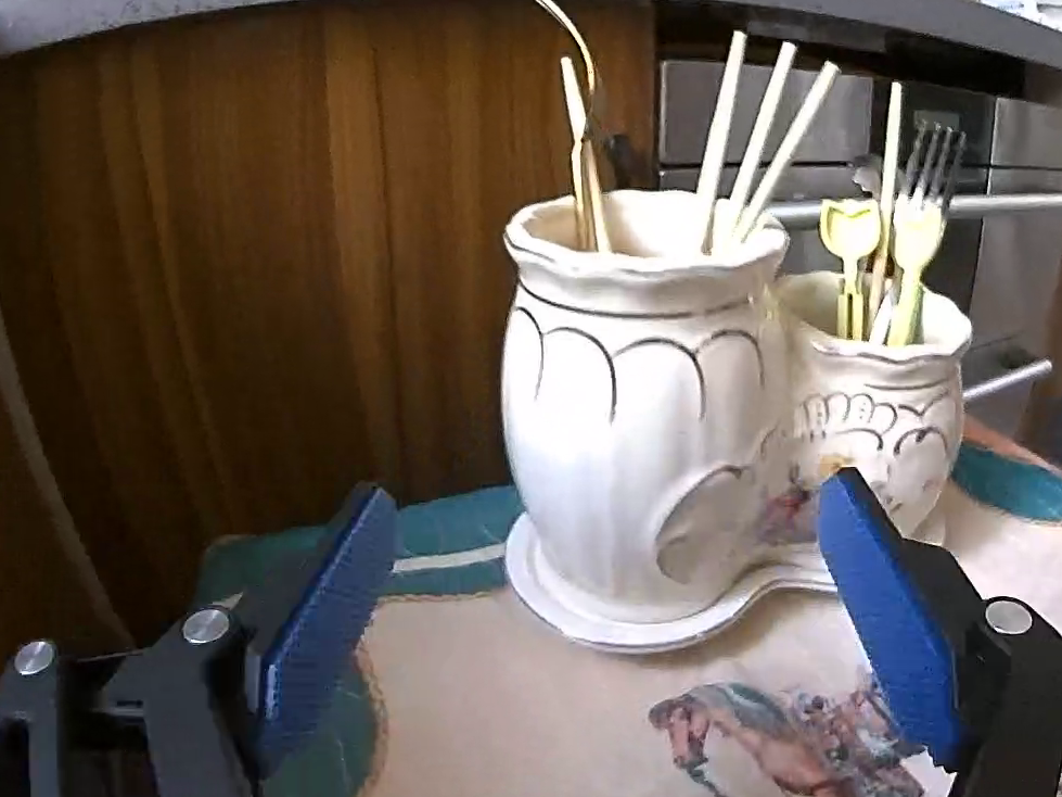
How long is the white ceramic cup at (644, 357) please?
[A] 45mm
[B] 25mm
[C] 151mm
[D] 82mm
C

Am I right that the white ceramic cup at (644, 357) is wider than 40mm?
[A] Yes
[B] No
A

what is distance of the white ceramic cup at (644, 357) to the camera
[A] 87mm
[B] 22mm
[C] 43mm
[D] 175mm
D

